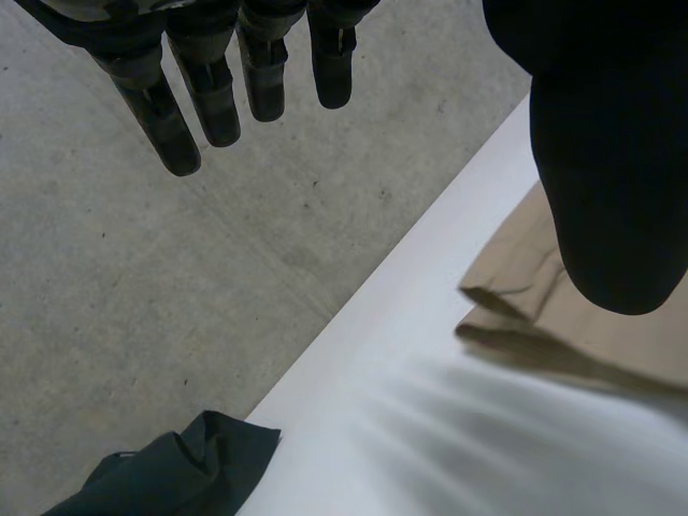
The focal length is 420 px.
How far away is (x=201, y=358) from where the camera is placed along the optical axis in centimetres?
59.8

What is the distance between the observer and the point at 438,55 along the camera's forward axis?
770 millimetres

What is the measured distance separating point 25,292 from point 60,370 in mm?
108

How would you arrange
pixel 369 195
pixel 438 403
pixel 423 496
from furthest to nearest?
pixel 369 195, pixel 438 403, pixel 423 496

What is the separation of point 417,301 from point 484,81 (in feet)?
1.816

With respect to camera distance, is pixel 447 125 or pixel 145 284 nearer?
pixel 145 284

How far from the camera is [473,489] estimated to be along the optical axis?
0.223 metres

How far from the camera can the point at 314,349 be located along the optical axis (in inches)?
23.96

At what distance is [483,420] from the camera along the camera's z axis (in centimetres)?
25.5

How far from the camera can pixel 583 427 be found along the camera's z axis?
8.01 inches

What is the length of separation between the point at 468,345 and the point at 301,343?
14.45 inches

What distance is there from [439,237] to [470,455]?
363mm

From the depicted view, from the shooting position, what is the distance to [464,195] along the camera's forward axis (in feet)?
2.069

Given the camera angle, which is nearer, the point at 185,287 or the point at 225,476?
the point at 225,476

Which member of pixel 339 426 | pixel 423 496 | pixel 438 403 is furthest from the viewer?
pixel 339 426

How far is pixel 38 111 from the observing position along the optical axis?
1.797 feet

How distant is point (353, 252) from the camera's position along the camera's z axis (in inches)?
27.08

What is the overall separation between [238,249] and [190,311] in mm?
110

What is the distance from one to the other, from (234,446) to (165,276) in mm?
262

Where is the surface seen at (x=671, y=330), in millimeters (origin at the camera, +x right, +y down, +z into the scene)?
(163, 34, 209)

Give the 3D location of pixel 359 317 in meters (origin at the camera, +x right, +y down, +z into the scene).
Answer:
(0.019, 0.075, 0.565)

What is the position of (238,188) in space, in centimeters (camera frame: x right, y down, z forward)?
(-16.0, -10.9, 63.1)

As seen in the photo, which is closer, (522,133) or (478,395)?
(478,395)
